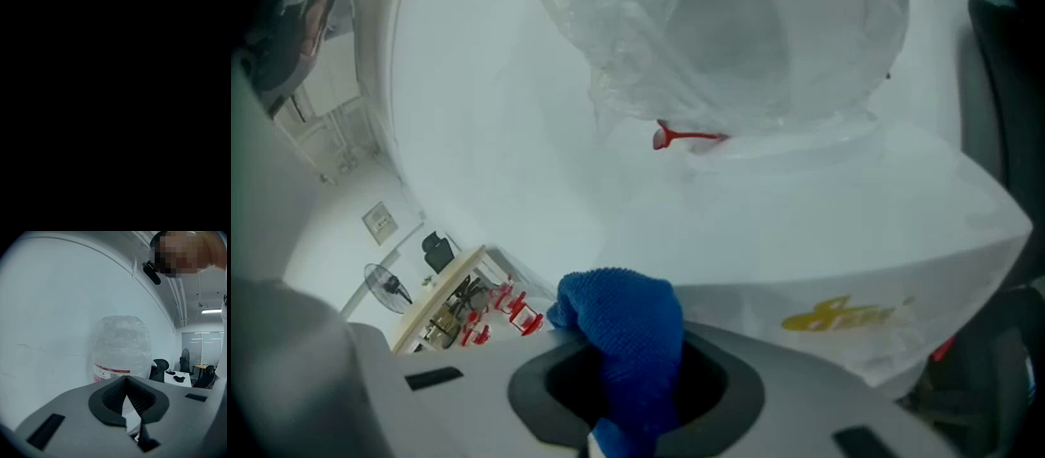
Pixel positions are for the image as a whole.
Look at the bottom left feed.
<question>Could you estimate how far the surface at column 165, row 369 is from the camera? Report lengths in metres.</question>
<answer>Around 0.678 m.</answer>
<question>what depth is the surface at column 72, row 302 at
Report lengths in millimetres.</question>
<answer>Around 304 mm.</answer>
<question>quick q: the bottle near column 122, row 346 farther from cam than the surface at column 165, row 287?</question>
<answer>No.</answer>
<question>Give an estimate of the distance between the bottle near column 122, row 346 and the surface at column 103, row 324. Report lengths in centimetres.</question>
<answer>Around 9.1 cm.</answer>
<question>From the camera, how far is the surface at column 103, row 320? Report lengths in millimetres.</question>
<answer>Around 216 mm.</answer>
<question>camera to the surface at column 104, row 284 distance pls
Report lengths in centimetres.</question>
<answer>Around 39.5 cm.</answer>
